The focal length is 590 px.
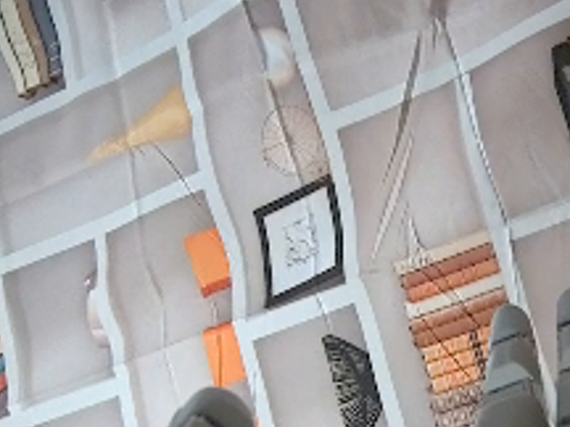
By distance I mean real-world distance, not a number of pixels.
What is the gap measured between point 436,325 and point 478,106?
205 millimetres

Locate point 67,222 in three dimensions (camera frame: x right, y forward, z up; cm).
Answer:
(-23.2, 80.6, -1.4)

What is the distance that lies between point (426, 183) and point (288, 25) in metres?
0.214

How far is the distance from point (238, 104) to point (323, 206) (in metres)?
0.136

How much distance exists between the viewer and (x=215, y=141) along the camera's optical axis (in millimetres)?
705

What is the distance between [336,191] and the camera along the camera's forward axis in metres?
0.642

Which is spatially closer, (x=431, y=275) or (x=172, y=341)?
(x=431, y=275)

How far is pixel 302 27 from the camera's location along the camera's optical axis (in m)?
0.661

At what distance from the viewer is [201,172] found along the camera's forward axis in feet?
2.330

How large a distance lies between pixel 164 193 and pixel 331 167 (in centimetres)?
19.2

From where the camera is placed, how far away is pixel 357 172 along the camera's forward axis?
63.2cm

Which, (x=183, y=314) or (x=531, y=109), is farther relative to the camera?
(x=183, y=314)

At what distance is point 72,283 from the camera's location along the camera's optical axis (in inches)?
31.15

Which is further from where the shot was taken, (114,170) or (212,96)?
(114,170)

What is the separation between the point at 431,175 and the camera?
58.4cm

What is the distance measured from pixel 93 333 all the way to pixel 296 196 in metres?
0.279

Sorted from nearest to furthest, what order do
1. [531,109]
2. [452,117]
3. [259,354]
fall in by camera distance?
[531,109], [452,117], [259,354]

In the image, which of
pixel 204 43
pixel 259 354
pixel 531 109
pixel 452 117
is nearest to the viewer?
pixel 531 109

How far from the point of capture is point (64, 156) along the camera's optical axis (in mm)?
823

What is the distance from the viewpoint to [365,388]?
0.596 metres

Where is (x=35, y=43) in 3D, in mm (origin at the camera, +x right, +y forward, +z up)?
(-275, 870, 183)

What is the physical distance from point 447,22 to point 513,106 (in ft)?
0.375

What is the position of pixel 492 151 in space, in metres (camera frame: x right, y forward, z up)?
(0.197, 0.550, 0.058)
